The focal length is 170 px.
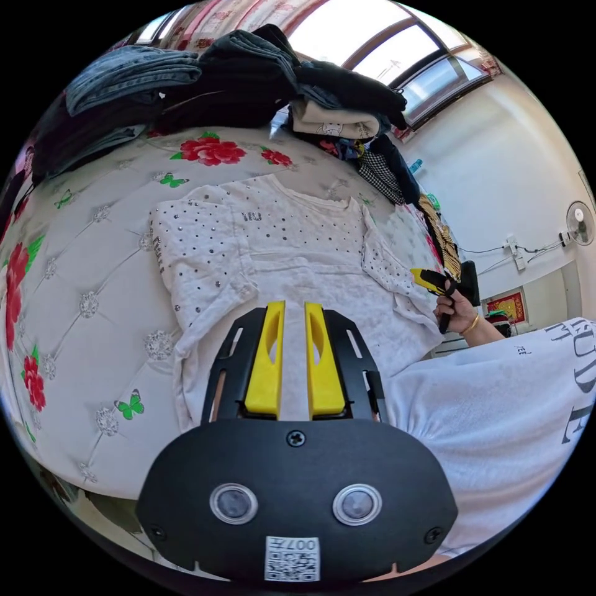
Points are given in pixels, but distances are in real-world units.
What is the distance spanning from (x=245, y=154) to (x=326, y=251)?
319 mm

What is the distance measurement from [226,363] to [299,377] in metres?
0.17

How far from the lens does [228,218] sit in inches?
9.41

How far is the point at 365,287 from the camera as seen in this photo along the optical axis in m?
0.34

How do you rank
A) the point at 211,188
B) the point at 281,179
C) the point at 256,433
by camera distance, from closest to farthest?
the point at 256,433, the point at 211,188, the point at 281,179

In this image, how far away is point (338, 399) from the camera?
6.4cm

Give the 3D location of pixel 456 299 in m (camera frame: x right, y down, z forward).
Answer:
(0.344, -0.009, 0.292)

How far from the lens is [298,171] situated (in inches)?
15.40

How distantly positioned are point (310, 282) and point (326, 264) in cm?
6.5

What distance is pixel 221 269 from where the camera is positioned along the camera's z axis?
209 millimetres

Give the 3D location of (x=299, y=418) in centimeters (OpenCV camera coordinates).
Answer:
(0.0, 15.3, 20.6)

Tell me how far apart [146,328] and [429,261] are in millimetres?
969

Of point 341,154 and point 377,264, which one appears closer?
point 377,264

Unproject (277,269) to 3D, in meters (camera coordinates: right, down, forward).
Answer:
(-0.032, -0.052, 0.258)

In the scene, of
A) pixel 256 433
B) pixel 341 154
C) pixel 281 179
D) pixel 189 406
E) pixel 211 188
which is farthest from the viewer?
pixel 341 154

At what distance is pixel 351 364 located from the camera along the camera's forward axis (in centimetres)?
7.8

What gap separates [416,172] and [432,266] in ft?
5.45

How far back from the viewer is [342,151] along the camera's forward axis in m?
0.53

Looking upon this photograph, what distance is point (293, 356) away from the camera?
23.1cm

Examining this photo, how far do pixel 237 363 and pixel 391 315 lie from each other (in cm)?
36.2

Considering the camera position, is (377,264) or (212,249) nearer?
(212,249)

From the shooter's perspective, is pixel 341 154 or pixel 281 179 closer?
pixel 281 179

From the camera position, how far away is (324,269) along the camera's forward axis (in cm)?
30.3
